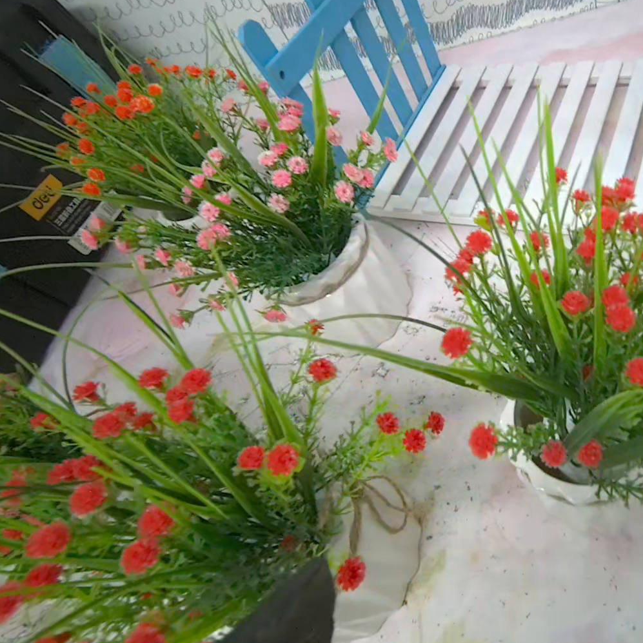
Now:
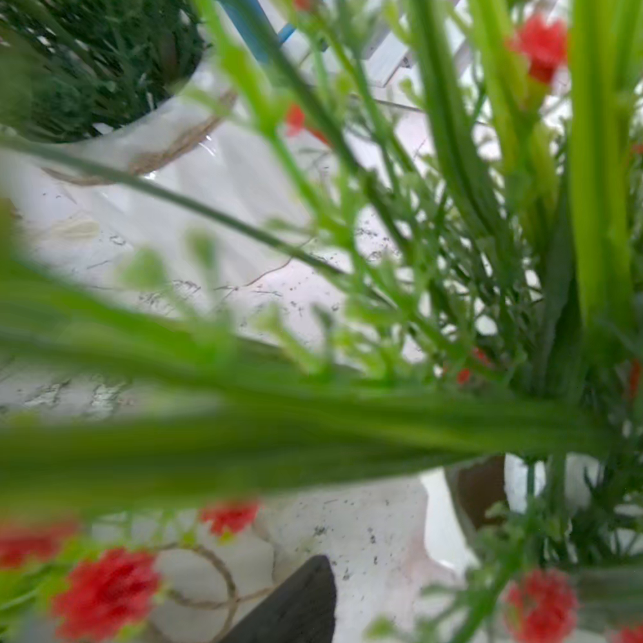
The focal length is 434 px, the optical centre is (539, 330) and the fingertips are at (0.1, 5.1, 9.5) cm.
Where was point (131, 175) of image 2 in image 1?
[320, 297]
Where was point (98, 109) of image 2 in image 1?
[310, 267]
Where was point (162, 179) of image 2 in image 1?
[335, 297]
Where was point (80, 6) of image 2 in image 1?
[312, 224]
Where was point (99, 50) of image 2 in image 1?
[315, 239]
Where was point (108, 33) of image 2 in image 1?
[319, 231]
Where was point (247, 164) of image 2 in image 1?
[376, 281]
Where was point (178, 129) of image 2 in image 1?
[344, 268]
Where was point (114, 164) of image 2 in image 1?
[313, 293]
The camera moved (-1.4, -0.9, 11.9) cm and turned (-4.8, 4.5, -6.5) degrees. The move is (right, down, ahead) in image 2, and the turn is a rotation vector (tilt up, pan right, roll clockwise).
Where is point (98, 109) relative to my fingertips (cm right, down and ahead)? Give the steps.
In image 1: (310, 267)
Lens distortion: small
With the camera's turn undone = (310, 267) rotated by (4.8, -4.5, 6.5) degrees = (271, 196)
Shift in x = 271 − 98 = 173 px
Pixels from centre = 271 − 539 = -268 px
Depth = (focal length × move right − pixels from centre × move ahead) ÷ shift = (434 × (-1.4) − (-268) × 11.9) ÷ 173 = (-607.6 − (-3189.2)) ÷ 173 = 2581.6 ÷ 173 = 14.9 cm
Right of the camera ≈ -15.2 cm
Down from the camera ≈ -7.1 cm
Offset = (right, down, depth) − fingertips = (-15.2, -7.1, 14.9) − (0.1, 5.1, 9.5) = (-15.3, -12.2, 5.4) cm
Between the fingers? no
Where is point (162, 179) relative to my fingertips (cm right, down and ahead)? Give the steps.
In image 1: (335, 297)
Lens distortion: small
With the camera's turn undone = (335, 297) rotated by (4.8, -4.5, 6.5) degrees = (296, 232)
Shift in x = 296 − 162 = 134 px
Pixels from centre = 296 − 539 = -243 px
Depth = (focal length × move right − pixels from centre × move ahead) ÷ shift = (434 × (-1.4) − (-243) × 11.9) ÷ 134 = (-607.6 − (-2891.7)) ÷ 134 = 2284.1 ÷ 134 = 17.0 cm
Right of the camera ≈ -14.8 cm
Down from the camera ≈ -5.5 cm
Offset = (right, down, depth) − fingertips = (-14.8, -5.5, 17.0) − (0.1, 5.1, 9.5) = (-14.9, -10.6, 7.5) cm
Between the fingers? no
